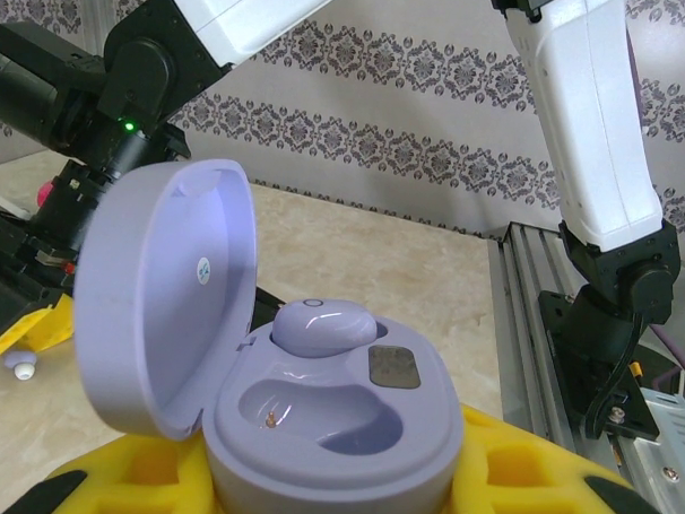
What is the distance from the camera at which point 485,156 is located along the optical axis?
687 mm

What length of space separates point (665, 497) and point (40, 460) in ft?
1.38

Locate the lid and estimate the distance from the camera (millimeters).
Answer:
(168, 296), 74 millimeters

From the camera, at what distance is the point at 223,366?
82 mm

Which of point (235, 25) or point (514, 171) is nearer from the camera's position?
point (235, 25)

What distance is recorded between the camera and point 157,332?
0.221 feet

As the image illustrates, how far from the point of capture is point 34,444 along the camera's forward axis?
0.28 metres

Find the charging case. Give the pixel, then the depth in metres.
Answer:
(335,465), 0.054 metres

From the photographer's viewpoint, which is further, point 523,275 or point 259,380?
point 523,275

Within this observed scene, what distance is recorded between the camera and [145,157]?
1.038 ft

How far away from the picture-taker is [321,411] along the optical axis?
0.231 feet

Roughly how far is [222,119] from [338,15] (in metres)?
0.26

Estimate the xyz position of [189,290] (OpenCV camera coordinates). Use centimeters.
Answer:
(-2.9, 0.6, 8.3)

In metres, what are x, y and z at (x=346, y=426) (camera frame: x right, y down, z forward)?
(0.001, 0.026, 0.069)

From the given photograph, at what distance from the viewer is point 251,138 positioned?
0.77m

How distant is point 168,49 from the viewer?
0.27 m

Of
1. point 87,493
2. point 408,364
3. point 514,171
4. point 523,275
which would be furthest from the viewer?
point 514,171

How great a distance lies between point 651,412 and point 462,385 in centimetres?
16.1

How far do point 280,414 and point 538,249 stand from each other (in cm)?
65.2
